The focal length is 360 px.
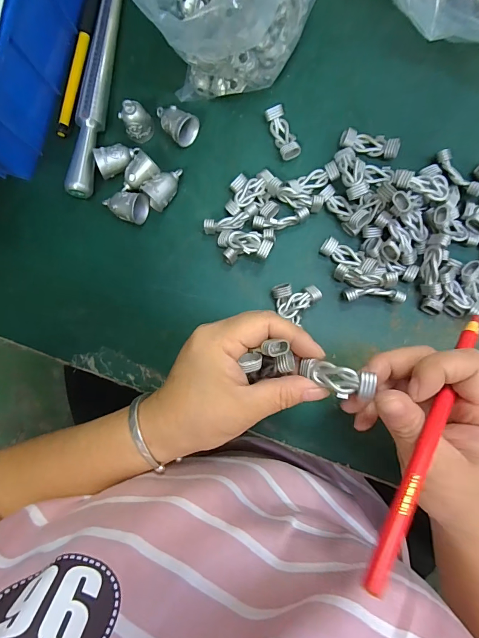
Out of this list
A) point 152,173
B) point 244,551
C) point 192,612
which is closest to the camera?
point 192,612

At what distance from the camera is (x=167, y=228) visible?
0.306 metres

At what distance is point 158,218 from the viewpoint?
30.6 cm

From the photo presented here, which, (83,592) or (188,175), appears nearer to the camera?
(83,592)

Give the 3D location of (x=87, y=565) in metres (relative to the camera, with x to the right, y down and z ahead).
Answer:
(-0.066, 0.108, 0.153)

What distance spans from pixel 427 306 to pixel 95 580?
0.279 metres

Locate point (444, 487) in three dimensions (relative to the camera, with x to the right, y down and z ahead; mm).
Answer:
(109, 91, 199)

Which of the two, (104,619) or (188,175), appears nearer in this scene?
(104,619)

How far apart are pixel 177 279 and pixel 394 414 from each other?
193 millimetres

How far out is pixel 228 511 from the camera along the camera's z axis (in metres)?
0.217

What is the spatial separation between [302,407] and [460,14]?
322 millimetres

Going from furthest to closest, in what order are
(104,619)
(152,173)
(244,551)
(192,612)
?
(152,173), (244,551), (192,612), (104,619)

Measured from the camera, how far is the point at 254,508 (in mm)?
235

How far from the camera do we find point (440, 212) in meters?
0.278

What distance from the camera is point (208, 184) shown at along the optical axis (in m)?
0.307

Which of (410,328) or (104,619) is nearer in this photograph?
(104,619)

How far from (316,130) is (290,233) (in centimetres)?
9.0

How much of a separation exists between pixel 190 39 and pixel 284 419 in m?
0.299

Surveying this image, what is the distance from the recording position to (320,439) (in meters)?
0.294

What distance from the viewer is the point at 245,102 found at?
0.306 meters

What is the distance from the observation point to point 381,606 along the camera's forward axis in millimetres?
195

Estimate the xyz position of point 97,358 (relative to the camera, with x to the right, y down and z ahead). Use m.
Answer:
(-0.124, 0.035, 0.305)

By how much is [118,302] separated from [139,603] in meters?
0.214
